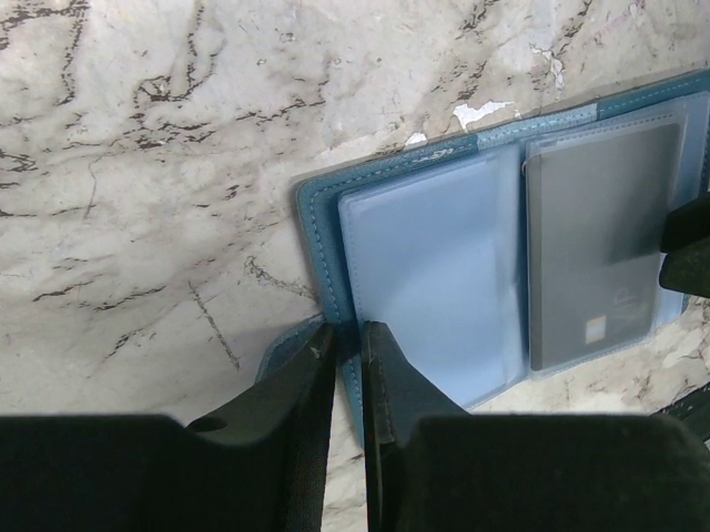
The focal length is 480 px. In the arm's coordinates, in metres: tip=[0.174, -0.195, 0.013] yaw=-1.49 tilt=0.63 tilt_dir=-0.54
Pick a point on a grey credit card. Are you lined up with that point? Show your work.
Grey credit card: pixel (599, 172)
Spot straight below the gripper: (344, 324)
Error right in the picture ≈ 0.087 m
Error up in the picture ≈ 0.044 m
Picture right, in the arm's axes = (cos(yaw), sin(yaw)) = (cos(-1.49), sin(-1.49)) = (0.081, -0.997)
Picture up, in the arm's axes = (-sin(yaw), cos(yaw)) = (0.997, 0.081)
Move = error right × picture right + error up × picture up = 0.087 × (0.081, -0.997) + 0.044 × (0.997, 0.081) = (0.051, -0.083) m
New position = tip + move = (0.174, -0.195) + (0.051, -0.083) = (0.225, -0.278) m
Distance to move = √(0.051² + (-0.083)²) = 0.097 m
Lined up (within 0.02 m)? 0.097 ≥ 0.02, so no
